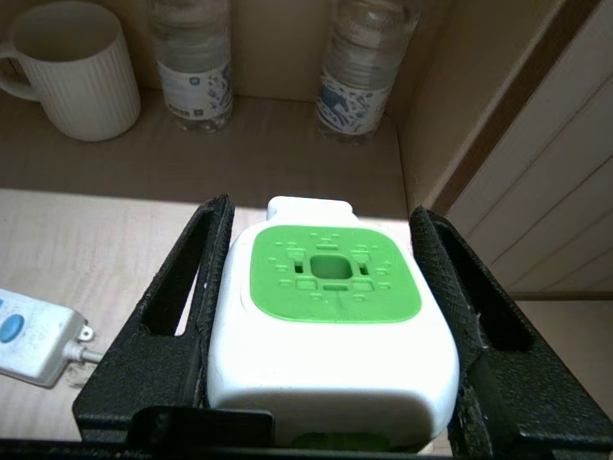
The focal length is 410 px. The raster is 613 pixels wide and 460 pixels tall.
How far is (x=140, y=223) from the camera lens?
352 mm

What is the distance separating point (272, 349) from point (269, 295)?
0.41 inches

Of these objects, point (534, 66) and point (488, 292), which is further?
point (534, 66)

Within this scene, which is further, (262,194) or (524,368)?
(262,194)

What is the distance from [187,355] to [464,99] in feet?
0.916

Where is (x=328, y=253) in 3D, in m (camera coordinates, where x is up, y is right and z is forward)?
(-0.005, 0.004, 0.082)

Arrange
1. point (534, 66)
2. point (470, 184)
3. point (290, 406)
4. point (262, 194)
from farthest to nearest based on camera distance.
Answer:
1. point (262, 194)
2. point (470, 184)
3. point (534, 66)
4. point (290, 406)

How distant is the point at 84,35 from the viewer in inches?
14.36

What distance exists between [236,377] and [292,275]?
22 millimetres

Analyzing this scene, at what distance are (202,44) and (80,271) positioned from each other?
210mm

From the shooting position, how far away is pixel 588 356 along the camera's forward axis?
115.0 centimetres

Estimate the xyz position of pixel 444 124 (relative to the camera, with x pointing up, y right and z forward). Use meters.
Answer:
(0.082, 0.107, 0.324)

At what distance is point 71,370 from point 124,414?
26.9 centimetres

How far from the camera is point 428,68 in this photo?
1.212 ft

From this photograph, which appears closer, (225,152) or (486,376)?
(486,376)

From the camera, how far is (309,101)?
460mm

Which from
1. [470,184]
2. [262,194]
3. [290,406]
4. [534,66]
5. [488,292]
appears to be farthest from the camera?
[262,194]

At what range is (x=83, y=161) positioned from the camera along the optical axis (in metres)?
0.384

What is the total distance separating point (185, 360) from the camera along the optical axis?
0.068m

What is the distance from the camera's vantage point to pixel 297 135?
43.4cm

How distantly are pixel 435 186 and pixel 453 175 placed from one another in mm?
28

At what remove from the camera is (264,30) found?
0.389 m

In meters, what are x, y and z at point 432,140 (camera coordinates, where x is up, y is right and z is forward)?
(0.075, 0.105, 0.347)
